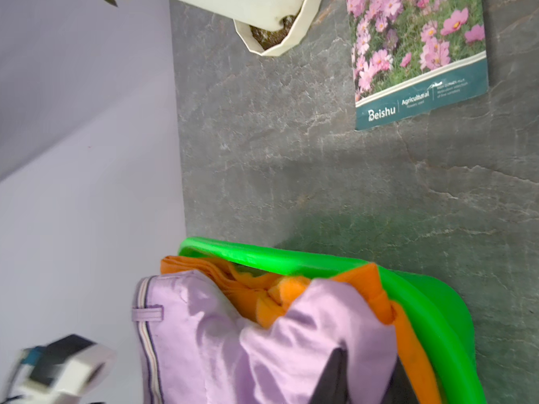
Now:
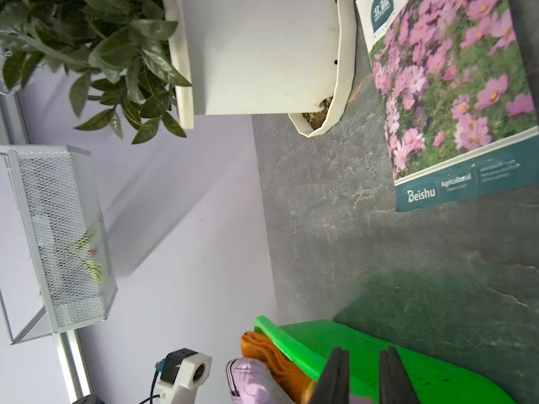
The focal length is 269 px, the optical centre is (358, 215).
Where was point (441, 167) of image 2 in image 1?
[404, 85]
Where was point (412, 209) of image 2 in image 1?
[371, 127]
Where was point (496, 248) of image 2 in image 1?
[440, 156]
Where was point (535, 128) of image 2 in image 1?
[483, 53]
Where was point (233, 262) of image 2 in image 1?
[133, 205]
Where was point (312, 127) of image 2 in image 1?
[265, 48]
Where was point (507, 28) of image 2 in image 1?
out of view
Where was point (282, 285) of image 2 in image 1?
[199, 232]
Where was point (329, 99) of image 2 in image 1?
[291, 17]
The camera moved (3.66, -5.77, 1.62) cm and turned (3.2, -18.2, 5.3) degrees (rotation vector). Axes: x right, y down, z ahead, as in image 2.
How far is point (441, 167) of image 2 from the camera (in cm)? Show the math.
In image 1: (404, 85)
Lens distortion: small, but non-square pixels can throw off triangulation
Depth by eye ≈ 17.4 cm
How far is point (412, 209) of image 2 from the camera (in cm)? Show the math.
In image 1: (371, 127)
Lens distortion: small, but non-square pixels can throw off triangulation
Depth by eye ≈ 20.5 cm
